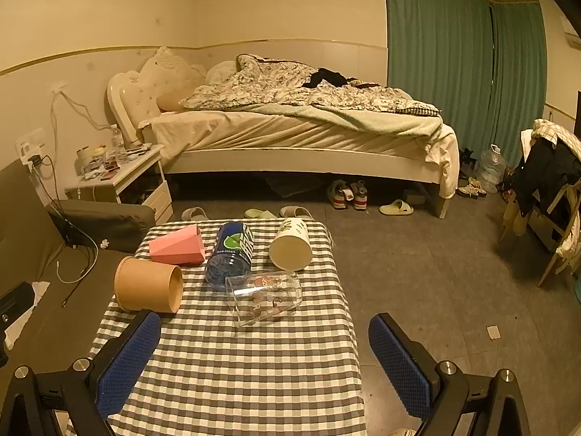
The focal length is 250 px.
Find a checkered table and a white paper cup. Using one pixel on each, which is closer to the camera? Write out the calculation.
Checkered table: at (234, 374), depth: about 28.9 cm
White paper cup: at (291, 245), depth: about 40.0 cm
Compare the depths: 28.9 < 40.0
Closer: checkered table
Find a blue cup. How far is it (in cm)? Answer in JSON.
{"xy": [230, 255], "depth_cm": 37.3}
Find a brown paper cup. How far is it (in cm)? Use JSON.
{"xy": [149, 279], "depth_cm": 32.5}
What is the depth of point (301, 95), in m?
1.268
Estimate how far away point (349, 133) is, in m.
1.196
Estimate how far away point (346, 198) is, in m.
1.457
